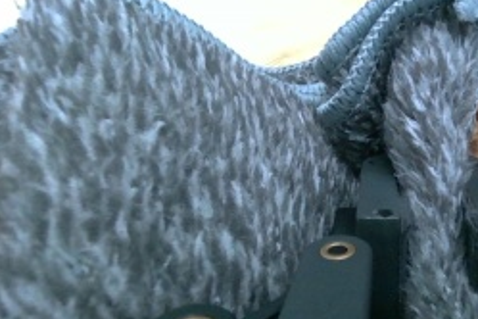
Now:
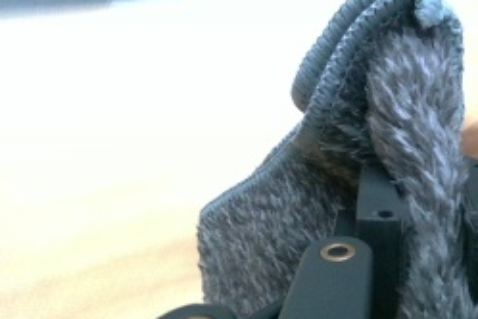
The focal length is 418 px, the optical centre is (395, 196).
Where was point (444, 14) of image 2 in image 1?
moved
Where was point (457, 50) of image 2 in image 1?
moved
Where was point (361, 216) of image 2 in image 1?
on the gripper
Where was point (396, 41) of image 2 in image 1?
moved
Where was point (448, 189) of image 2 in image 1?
moved
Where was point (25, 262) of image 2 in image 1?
out of view
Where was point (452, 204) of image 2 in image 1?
moved
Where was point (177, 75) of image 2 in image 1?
out of view
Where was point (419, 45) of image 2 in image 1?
moved
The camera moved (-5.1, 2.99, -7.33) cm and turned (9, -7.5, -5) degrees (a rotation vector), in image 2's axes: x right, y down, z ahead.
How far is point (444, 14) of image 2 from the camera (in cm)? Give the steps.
Match in image 1: it moved, so can't triangulate
Depth by eye ≈ 10.1 cm
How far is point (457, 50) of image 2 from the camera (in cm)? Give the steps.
Match in image 1: it moved, so can't triangulate
Depth by eye ≈ 10.2 cm
